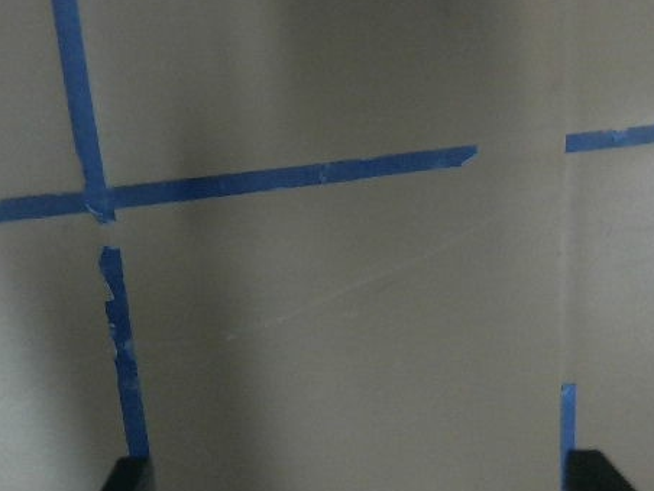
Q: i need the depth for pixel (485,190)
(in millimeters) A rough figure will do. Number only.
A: 349
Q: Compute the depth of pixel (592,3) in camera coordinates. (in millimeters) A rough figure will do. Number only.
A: 341
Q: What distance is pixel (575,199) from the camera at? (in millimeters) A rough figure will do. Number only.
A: 366
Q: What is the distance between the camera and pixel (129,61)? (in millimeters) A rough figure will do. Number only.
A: 287
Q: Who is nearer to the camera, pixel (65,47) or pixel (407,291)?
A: pixel (65,47)
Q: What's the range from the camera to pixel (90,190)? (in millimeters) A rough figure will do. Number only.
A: 295
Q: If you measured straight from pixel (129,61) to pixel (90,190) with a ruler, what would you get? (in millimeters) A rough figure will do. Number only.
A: 59
